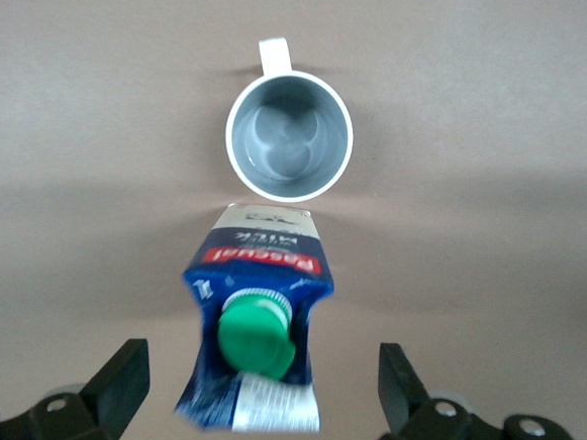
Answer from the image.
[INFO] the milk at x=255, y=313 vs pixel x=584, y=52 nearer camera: the milk at x=255, y=313
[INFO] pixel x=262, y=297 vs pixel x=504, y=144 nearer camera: pixel x=262, y=297
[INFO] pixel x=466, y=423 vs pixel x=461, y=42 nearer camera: pixel x=466, y=423
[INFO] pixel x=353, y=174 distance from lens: 13.8 inches
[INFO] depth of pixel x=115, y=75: 12.9 inches
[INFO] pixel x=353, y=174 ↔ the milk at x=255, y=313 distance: 8.4 inches
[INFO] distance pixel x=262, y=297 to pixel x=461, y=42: 11.4 inches
